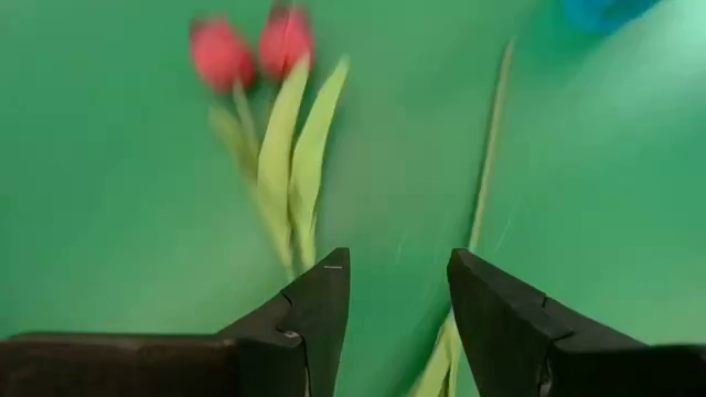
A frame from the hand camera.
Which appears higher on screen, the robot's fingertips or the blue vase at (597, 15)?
The blue vase at (597, 15).
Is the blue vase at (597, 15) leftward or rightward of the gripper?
Right.
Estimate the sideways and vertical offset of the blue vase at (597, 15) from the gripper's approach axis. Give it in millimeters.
Right: 158mm and up: 94mm.
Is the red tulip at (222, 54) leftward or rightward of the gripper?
Left.
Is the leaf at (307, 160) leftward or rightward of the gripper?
Left.
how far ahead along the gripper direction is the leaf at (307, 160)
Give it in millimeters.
Approx. 121mm.
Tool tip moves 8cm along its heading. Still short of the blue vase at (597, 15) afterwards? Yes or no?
Yes.
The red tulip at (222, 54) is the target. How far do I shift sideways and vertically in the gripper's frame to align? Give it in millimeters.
Left: 86mm and up: 65mm.
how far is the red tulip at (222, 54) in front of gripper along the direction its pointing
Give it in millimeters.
Approx. 119mm.
